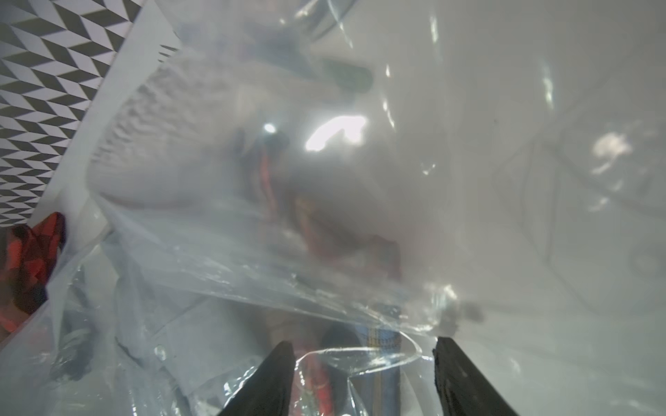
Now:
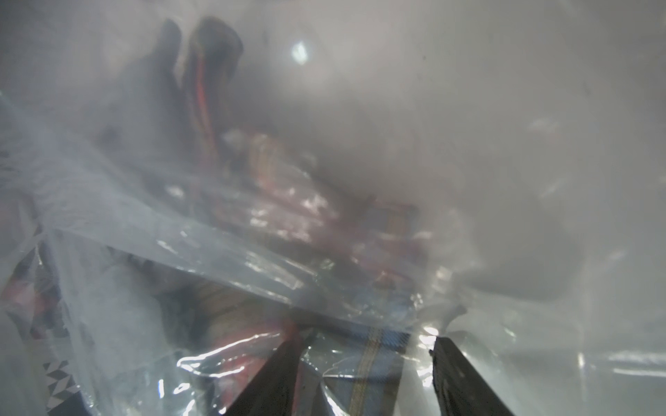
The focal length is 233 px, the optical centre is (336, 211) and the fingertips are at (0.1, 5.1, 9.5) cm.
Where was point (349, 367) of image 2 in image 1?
[368, 369]
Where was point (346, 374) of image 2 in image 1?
[366, 375]
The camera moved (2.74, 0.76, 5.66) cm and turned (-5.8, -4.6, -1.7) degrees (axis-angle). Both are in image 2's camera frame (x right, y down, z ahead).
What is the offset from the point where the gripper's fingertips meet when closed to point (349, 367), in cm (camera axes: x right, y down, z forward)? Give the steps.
In image 1: (368, 369)
Lens distortion: small, but non-square pixels can throw off triangulation
Estimated depth: about 12.0 cm
Right of the camera: about 0.7 cm
Down from the camera: about 7.5 cm
From the fingertips = (right, down, depth) - fingertips = (0.7, 7.5, 12.0) - (0.1, 5.1, 9.5) = (0.6, 2.4, 2.5) cm
Would closing now pinch that exact spot? no
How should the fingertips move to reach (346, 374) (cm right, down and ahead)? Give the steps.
In image 1: (366, 375)
Lens distortion: small, but non-square pixels can throw off triangulation
Estimated depth: about 12.0 cm
Right of the camera: about 0.5 cm
Down from the camera: about 7.8 cm
From the fingertips = (right, down, depth) - fingertips = (0.5, 7.8, 12.0) - (0.1, 5.1, 9.5) = (0.4, 2.7, 2.5) cm
Would closing now pinch that exact spot? no
